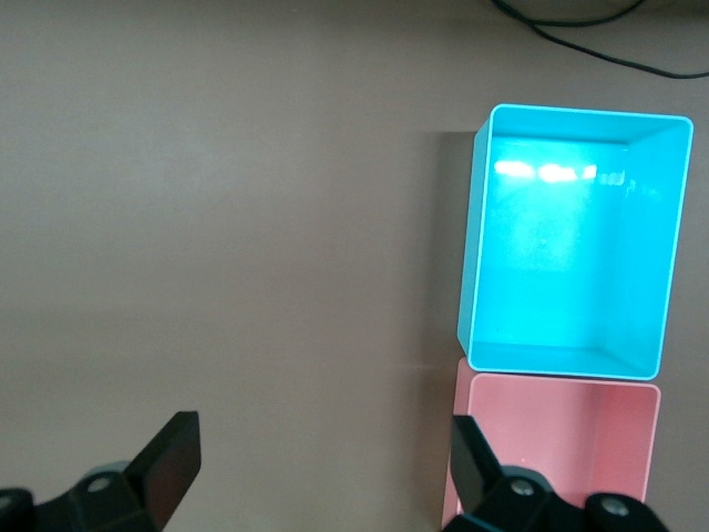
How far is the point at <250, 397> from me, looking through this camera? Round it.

The camera is 0.63 m from the point at <250, 397>.

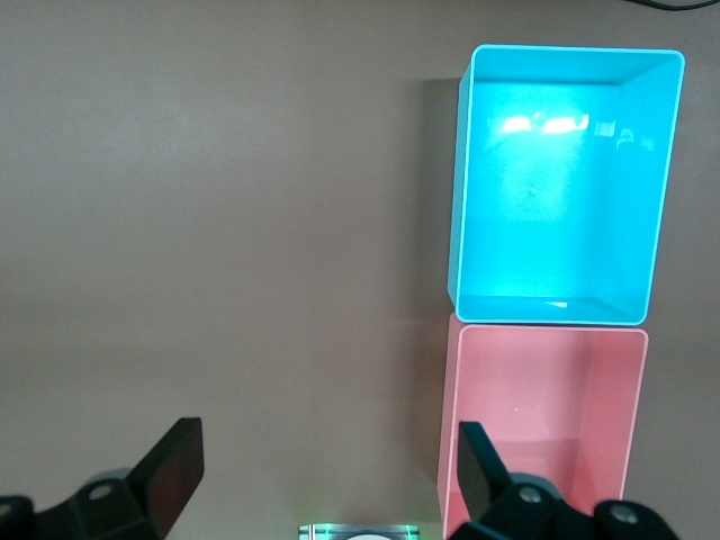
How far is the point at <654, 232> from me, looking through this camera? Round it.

The camera is 0.52 m from the point at <654, 232>.

